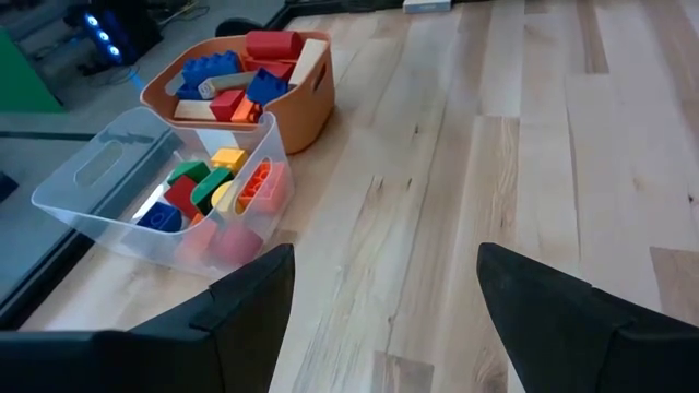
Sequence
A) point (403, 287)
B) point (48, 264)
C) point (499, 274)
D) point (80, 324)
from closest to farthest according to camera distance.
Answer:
point (499, 274) → point (403, 287) → point (80, 324) → point (48, 264)

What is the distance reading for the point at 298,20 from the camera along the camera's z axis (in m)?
0.661

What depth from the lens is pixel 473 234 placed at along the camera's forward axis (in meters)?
0.286

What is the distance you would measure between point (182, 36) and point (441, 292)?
4117mm

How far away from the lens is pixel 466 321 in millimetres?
242

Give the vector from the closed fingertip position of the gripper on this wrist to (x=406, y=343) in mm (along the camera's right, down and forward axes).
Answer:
(27, 79, 131)

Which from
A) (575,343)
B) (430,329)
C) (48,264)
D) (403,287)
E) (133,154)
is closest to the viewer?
(575,343)

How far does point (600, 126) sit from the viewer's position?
33.6cm

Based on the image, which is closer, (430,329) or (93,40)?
(430,329)

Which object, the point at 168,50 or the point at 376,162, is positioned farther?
the point at 168,50

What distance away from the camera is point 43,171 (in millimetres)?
2329

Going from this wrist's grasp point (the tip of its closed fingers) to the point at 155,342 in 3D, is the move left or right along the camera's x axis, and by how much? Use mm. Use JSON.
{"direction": "left", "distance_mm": 35}

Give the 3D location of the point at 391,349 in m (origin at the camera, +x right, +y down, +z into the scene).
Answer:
(0.026, 0.102, 0.240)

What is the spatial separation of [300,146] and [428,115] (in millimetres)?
147

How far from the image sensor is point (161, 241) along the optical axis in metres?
0.266

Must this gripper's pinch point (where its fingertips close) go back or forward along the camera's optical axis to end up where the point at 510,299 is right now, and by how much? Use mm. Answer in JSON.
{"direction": "back", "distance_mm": 22}

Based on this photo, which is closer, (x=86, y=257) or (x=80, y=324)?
(x=80, y=324)

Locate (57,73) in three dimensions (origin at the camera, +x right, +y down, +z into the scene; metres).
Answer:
(-2.756, -1.173, 3.265)

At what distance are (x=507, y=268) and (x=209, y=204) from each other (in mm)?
299

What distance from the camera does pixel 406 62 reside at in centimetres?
48.2

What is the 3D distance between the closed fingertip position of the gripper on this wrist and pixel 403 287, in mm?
168

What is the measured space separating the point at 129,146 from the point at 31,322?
0.190 meters

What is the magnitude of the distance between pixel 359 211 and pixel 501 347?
158mm

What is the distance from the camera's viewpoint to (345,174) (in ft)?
1.186

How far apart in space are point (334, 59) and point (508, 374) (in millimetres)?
465

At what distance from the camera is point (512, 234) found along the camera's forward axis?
0.279 m

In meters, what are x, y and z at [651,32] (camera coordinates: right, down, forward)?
(0.357, -0.200, 0.419)
